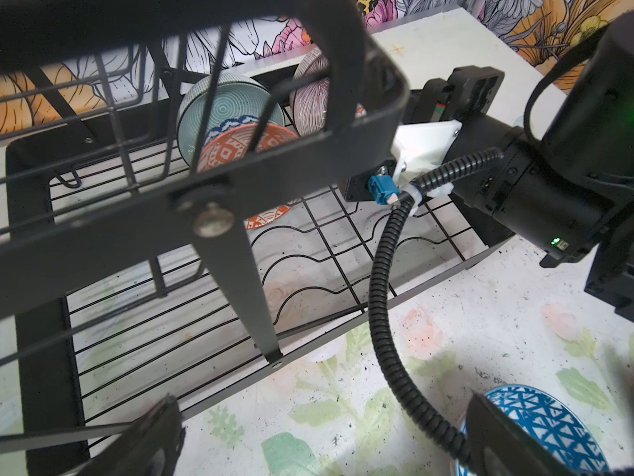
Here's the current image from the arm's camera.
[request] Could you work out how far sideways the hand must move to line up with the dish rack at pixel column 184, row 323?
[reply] It's 13.4 cm to the left.
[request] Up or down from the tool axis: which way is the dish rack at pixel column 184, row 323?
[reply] You'd move down.
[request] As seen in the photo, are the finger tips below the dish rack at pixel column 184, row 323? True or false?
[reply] True.
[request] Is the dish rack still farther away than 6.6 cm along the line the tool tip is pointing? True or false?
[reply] true
